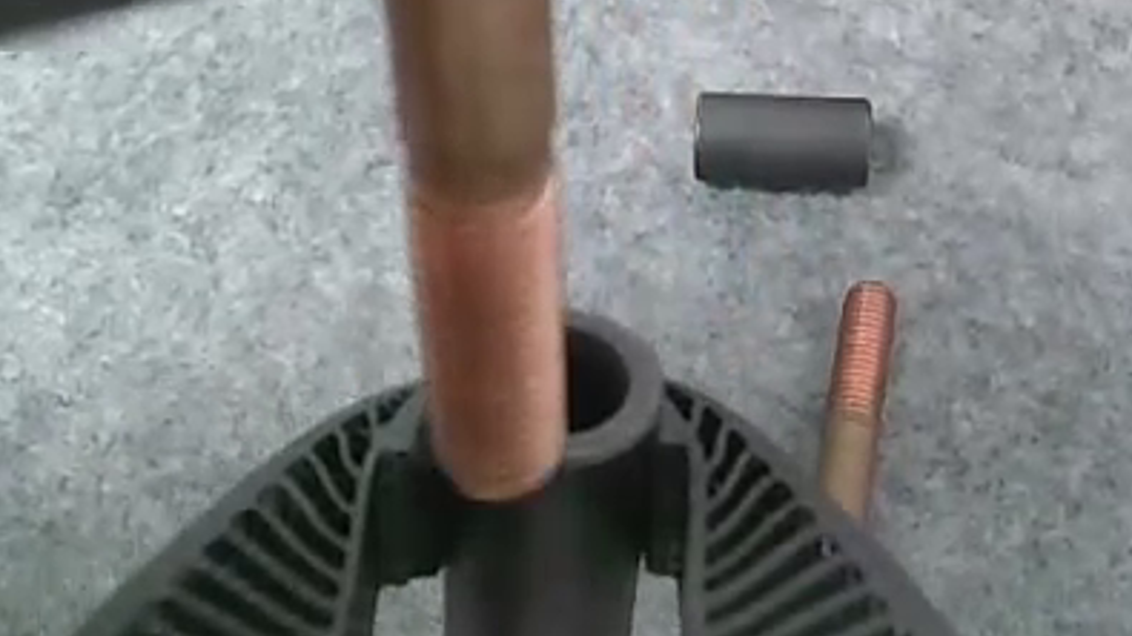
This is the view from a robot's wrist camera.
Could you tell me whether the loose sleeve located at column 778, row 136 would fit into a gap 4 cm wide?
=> yes
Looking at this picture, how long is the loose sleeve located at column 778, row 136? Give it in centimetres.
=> roughly 3 cm
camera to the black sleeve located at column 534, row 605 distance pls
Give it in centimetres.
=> roughly 12 cm
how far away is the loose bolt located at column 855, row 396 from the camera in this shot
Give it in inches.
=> roughly 9 in
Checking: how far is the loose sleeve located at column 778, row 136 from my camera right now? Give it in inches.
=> roughly 10 in
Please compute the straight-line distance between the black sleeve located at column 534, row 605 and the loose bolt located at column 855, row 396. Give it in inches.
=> roughly 5 in
